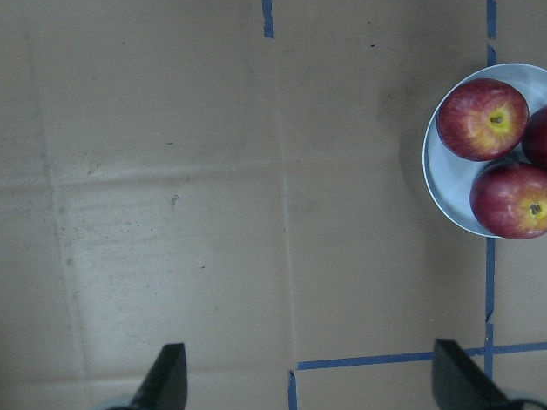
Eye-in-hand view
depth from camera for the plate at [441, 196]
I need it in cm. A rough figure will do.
44

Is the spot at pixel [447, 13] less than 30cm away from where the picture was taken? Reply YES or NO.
NO

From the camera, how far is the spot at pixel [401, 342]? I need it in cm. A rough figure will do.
47

